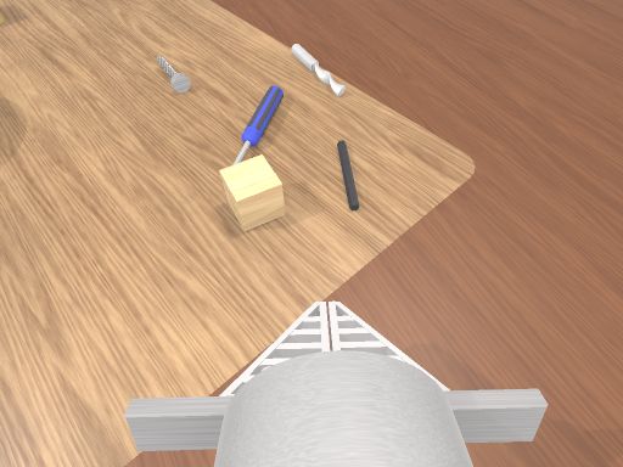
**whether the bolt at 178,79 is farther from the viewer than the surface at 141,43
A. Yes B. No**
B

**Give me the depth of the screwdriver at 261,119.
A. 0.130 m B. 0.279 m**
B

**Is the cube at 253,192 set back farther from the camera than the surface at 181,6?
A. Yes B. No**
B

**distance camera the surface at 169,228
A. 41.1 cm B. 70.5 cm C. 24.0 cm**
C

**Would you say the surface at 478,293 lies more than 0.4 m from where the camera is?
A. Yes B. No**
B

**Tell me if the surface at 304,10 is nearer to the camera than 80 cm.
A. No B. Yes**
B

